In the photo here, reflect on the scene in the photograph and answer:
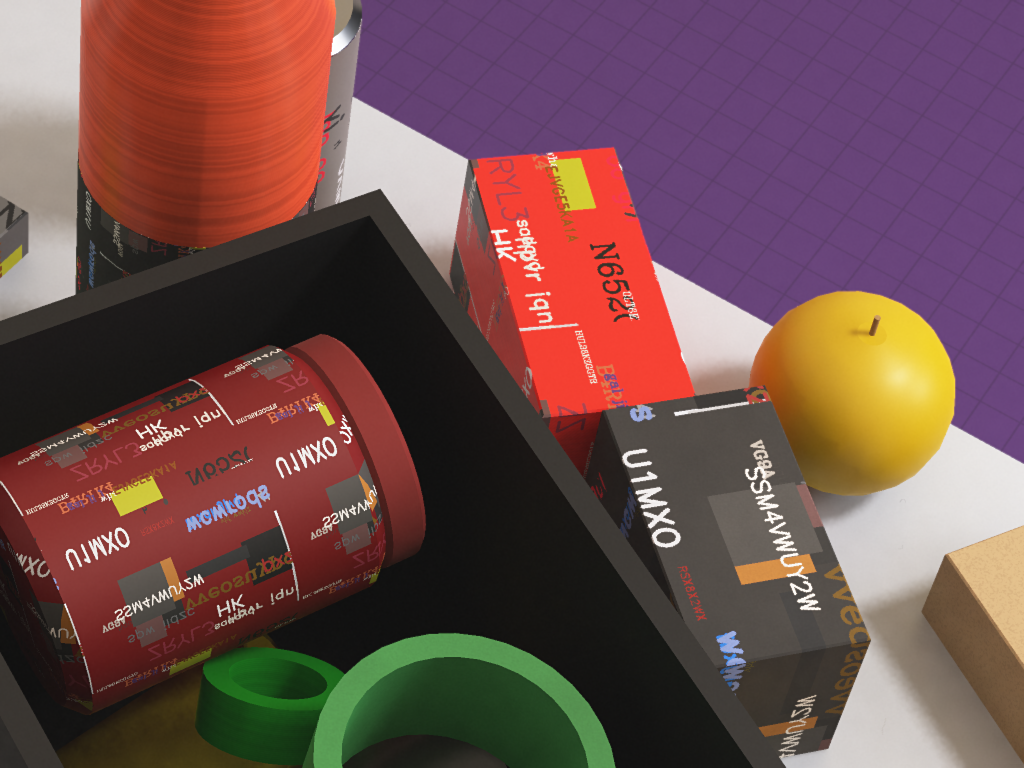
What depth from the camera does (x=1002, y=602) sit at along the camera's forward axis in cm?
116.6

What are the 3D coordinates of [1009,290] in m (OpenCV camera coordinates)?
(0.384, -0.072, 2.325)

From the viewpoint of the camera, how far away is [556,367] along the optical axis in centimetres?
116.9

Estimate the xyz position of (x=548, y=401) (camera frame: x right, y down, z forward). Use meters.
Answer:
(0.014, 0.007, 1.159)

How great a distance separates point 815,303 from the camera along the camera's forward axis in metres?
1.22

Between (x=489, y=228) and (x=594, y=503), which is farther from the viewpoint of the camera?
(x=489, y=228)

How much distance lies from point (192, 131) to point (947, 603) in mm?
365

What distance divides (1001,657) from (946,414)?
10.4cm

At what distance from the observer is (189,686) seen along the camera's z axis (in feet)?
3.35

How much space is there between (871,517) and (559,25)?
1259 mm

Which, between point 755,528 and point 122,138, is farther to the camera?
point 755,528

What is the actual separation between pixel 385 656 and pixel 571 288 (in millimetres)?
308

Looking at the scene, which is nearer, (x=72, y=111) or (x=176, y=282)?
(x=176, y=282)

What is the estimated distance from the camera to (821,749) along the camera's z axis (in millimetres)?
1162

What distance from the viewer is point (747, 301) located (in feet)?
7.50

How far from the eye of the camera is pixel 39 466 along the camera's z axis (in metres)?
0.94

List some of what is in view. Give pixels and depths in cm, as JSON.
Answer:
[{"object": "box", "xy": [737, 553], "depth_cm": 112.0}]

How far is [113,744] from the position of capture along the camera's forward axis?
102.3 centimetres
